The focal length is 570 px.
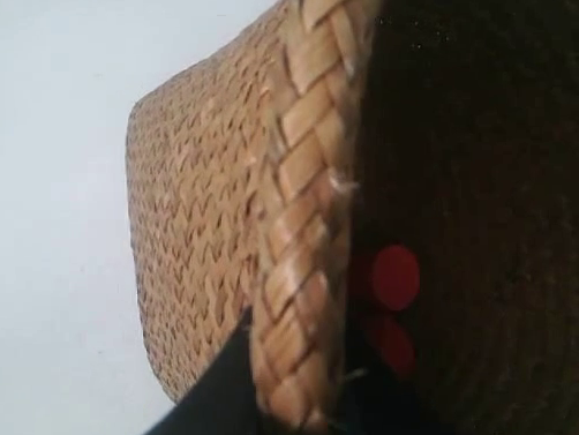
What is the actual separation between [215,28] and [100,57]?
0.473ft

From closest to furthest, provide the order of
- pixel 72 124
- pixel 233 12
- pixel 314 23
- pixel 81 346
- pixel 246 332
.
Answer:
pixel 314 23 → pixel 246 332 → pixel 81 346 → pixel 72 124 → pixel 233 12

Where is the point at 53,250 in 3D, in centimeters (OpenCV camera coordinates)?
(-18.7, 2.6, 45.5)

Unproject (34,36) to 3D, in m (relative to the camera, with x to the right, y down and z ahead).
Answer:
(-0.268, -0.190, 0.594)

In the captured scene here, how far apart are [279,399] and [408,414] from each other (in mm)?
18

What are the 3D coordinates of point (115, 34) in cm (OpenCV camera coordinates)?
(-19.2, -20.3, 62.4)

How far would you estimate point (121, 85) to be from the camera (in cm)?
57.9

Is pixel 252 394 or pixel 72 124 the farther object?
pixel 72 124

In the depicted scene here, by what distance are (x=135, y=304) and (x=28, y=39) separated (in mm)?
328

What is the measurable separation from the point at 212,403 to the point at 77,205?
439 mm

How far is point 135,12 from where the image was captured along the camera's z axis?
0.653 metres

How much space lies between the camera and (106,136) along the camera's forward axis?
0.535 m

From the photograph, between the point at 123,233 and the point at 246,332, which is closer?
the point at 246,332

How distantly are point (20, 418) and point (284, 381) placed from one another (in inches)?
14.55

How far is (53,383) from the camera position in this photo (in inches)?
15.65

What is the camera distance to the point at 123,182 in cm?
51.0

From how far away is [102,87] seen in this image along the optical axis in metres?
0.573

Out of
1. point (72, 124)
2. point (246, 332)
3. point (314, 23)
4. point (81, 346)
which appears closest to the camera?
point (314, 23)

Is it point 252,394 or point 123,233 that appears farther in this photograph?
point 123,233

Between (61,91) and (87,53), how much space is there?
64 millimetres

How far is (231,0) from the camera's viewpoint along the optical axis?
0.710 meters

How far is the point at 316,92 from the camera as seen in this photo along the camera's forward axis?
7.2 centimetres

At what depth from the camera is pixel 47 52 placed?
584 mm
